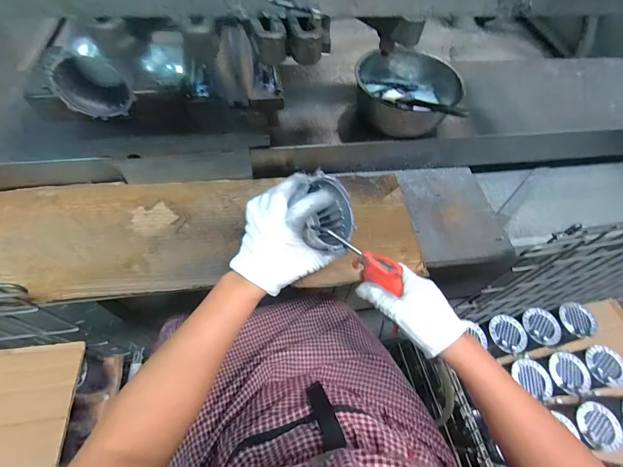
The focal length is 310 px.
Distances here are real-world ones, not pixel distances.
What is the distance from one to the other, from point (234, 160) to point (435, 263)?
1.234 feet

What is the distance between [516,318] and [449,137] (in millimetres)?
485

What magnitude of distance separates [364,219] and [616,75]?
0.746 meters

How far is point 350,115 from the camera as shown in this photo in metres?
0.614

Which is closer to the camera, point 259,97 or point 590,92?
point 259,97

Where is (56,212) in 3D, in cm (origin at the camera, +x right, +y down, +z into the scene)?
(-41.6, -3.5, 51.4)

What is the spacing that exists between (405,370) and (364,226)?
0.292 m

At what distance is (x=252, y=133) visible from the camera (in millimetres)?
531

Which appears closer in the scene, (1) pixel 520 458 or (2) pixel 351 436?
(1) pixel 520 458

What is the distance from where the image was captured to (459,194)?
0.585 metres

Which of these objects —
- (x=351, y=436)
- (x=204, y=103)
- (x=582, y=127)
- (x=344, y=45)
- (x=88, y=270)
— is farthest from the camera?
(x=344, y=45)

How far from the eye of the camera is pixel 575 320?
0.749 metres

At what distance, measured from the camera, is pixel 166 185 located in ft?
1.782

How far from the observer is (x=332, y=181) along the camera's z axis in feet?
1.361

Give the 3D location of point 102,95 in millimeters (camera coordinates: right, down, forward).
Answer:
(-314, -208, 474)

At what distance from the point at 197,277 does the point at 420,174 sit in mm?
443

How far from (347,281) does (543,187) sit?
0.583m

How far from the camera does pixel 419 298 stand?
38.3cm

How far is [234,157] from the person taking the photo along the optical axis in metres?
0.540

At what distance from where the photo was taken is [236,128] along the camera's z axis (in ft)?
1.705

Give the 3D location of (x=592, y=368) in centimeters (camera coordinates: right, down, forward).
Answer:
(61.7, 29.6, 69.1)

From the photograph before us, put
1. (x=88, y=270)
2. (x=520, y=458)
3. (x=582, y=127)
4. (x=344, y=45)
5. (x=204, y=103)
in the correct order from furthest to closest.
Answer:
(x=344, y=45) → (x=582, y=127) → (x=204, y=103) → (x=88, y=270) → (x=520, y=458)

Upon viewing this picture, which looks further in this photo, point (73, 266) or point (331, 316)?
point (331, 316)
